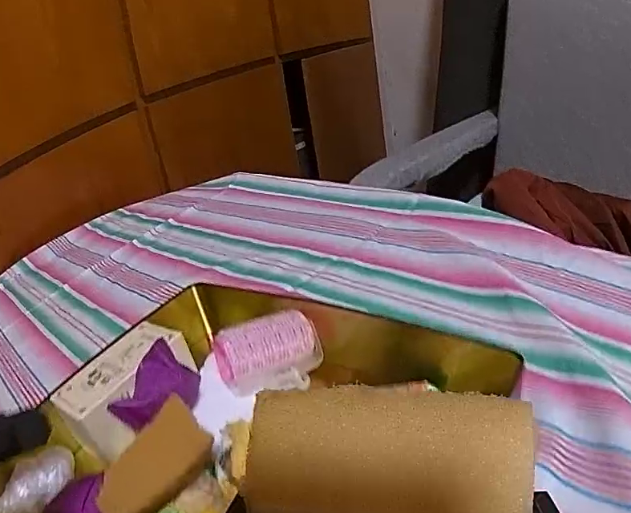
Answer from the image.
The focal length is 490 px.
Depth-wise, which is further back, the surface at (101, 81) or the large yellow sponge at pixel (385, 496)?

The surface at (101, 81)

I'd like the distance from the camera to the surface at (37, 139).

75 cm

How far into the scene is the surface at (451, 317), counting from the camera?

36 cm

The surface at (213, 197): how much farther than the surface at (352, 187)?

11 cm

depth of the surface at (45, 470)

26 cm

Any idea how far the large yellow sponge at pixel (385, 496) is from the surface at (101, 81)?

92 cm

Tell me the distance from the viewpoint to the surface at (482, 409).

11 cm

